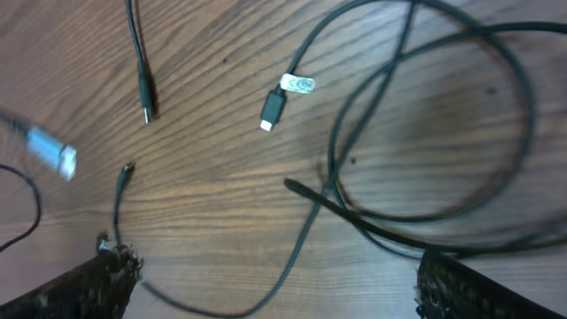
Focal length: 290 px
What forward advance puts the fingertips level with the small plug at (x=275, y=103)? 11.9 cm.
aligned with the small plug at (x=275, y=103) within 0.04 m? Yes.
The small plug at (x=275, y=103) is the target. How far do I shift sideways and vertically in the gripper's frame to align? 0.5 cm left, 2.4 cm up.
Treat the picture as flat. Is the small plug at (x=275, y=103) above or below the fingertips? Above.
